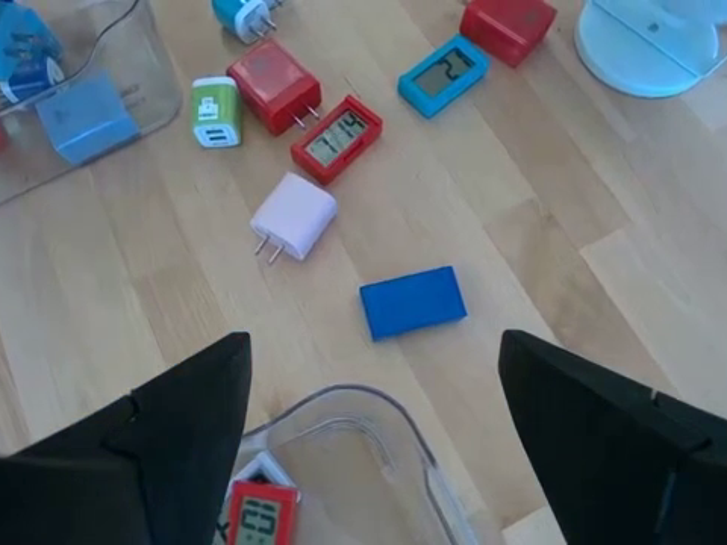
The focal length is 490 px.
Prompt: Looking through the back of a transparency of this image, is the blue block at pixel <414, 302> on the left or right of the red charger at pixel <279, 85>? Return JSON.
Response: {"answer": "left"}

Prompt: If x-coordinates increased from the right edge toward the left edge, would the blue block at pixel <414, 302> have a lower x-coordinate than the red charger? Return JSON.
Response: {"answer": "yes"}

